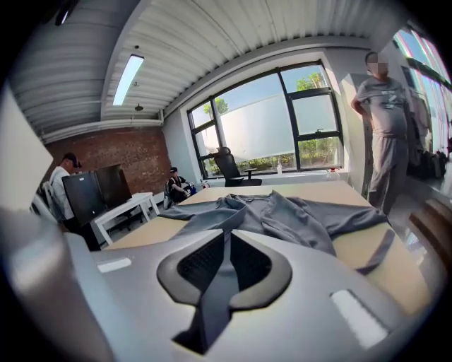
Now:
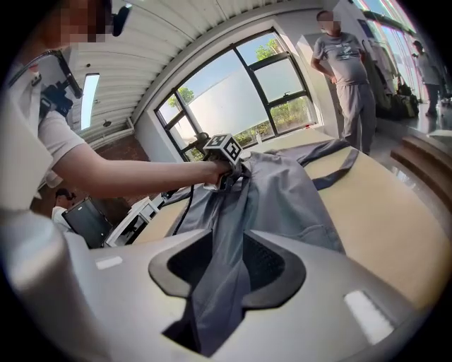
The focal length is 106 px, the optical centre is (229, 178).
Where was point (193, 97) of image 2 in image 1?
[227, 110]
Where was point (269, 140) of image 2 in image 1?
[289, 173]
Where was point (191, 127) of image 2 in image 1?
[216, 138]
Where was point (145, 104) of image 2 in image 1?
[180, 103]
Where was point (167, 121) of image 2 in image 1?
[196, 125]
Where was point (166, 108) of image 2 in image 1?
[199, 113]
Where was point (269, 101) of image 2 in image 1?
[300, 134]
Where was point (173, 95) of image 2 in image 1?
[209, 102]
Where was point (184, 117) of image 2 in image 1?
[213, 126]
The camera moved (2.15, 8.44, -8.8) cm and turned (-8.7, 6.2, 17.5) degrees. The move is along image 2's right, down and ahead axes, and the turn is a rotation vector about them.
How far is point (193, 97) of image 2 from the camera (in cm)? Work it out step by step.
Match in image 1: (227, 110)
Lens distortion: too large to triangulate
Depth ≈ 203.5 cm
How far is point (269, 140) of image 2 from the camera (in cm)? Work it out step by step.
Match in image 1: (289, 173)
Lens distortion: too large to triangulate
Depth ≈ 210.0 cm
